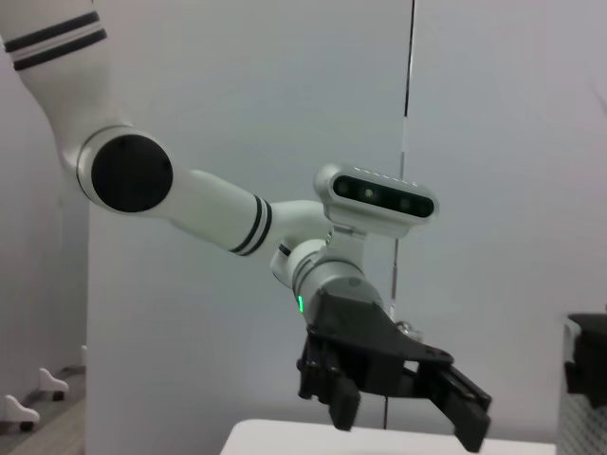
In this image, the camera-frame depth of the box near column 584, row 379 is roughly 43.0 centimetres.
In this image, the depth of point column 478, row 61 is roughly 70.3 centimetres.
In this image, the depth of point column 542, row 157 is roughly 70.9 centimetres.
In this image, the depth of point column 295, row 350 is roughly 76.0 centimetres.
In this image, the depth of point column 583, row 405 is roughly 46.8 centimetres.
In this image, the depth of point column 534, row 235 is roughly 71.9 centimetres.
